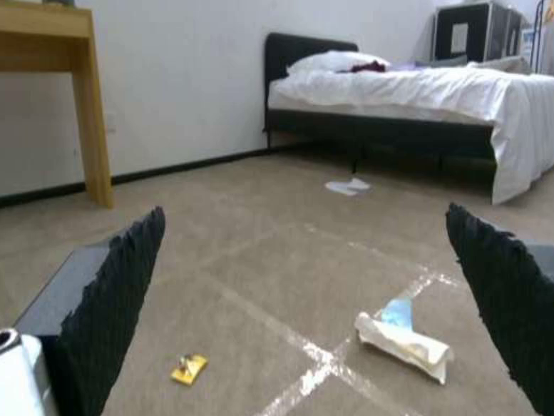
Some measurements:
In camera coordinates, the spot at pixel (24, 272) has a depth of 1.29 meters.
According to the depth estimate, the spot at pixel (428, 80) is 2.16 meters from the camera.
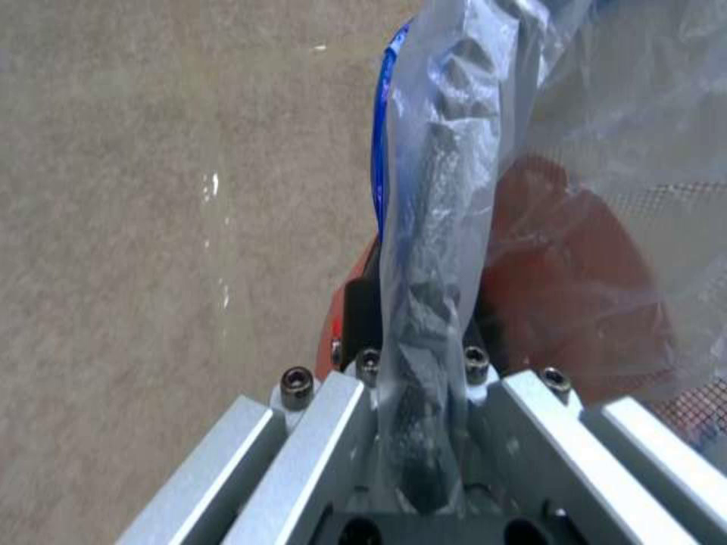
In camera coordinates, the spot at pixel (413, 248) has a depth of 0.09 meters.
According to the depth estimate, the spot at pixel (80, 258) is 0.44 meters from the camera.
